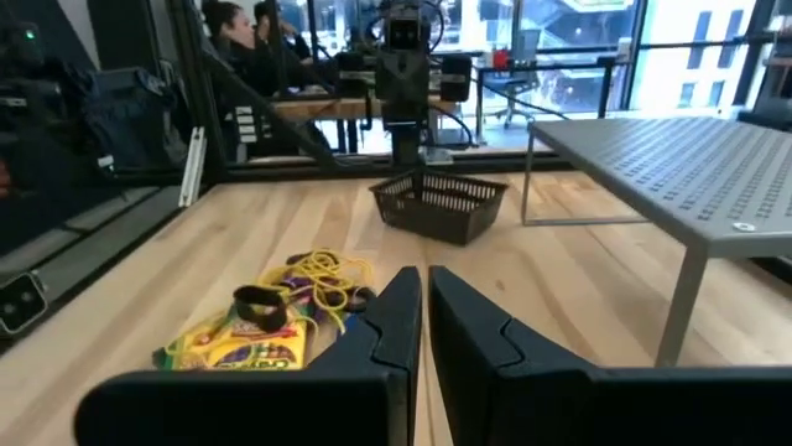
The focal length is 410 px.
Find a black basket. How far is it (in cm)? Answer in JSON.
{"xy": [436, 205], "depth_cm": 49.5}
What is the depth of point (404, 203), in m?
0.53
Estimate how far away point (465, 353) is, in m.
0.07
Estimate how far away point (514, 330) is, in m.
0.07
